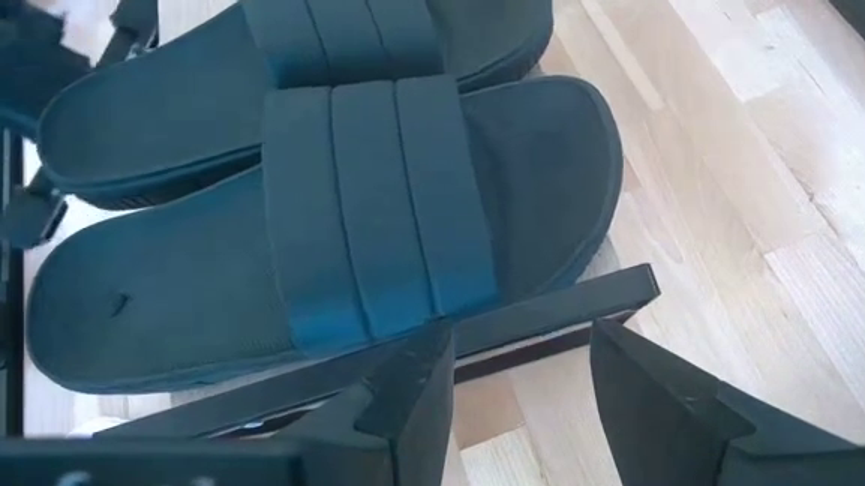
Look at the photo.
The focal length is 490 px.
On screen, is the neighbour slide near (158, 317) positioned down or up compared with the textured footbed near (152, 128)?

Down.

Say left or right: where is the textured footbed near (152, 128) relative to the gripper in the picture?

Left.

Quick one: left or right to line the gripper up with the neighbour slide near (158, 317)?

Left.

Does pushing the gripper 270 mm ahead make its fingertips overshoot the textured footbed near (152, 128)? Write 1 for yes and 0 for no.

1

